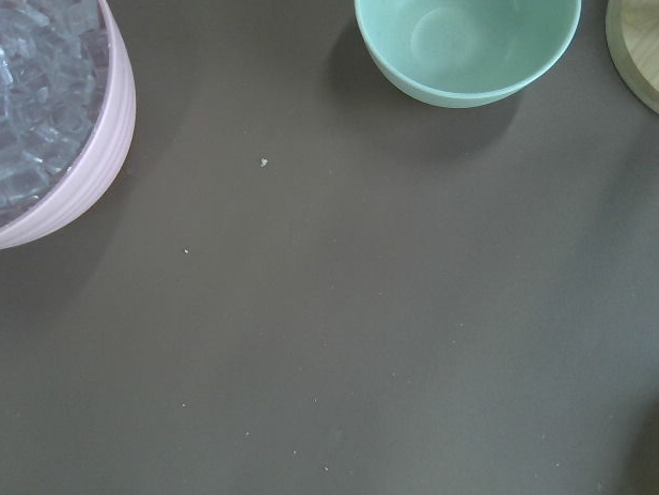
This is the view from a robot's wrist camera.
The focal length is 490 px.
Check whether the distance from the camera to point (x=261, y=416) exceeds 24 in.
no

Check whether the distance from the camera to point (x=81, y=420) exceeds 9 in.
yes

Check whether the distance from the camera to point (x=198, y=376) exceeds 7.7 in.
yes

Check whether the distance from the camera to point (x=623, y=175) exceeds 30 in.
no

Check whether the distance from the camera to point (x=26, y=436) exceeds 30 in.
no

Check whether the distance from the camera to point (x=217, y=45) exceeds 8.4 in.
yes

